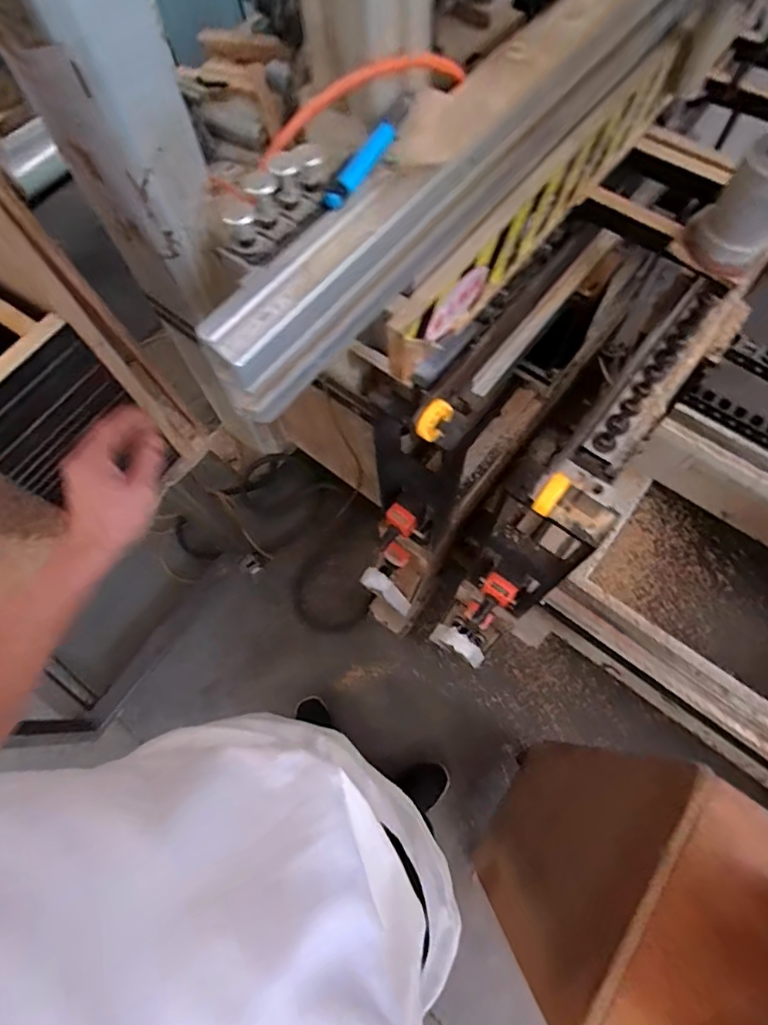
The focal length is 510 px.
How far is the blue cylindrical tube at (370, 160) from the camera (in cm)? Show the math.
Endpoints: (411, 99), (321, 206)
Physical size: about 9.6 cm
Size in the image = sqrt((411 - 321)^2 + (206 - 99)^2) = 140 px
Depth = focal length * physical size / size in the image = 510 * 9.6 / 140 = 35.0 cm
